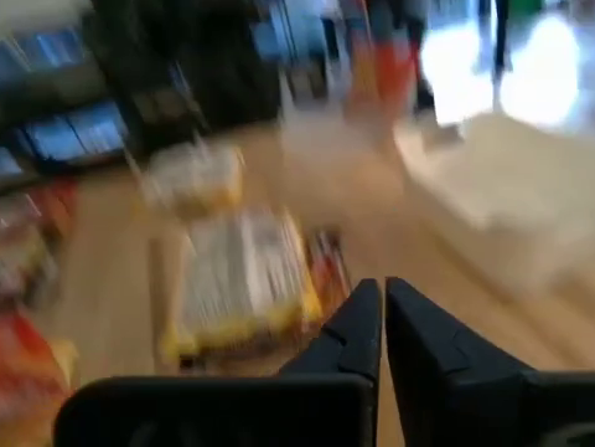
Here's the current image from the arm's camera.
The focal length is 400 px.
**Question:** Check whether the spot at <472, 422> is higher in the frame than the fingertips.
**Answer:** No.

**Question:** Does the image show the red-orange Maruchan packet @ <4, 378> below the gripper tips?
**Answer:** Yes.

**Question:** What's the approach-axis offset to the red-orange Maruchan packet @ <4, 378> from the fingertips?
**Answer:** Approximately 108 millimeters.

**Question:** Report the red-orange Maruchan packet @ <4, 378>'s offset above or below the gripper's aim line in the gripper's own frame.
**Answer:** 126 millimeters down.

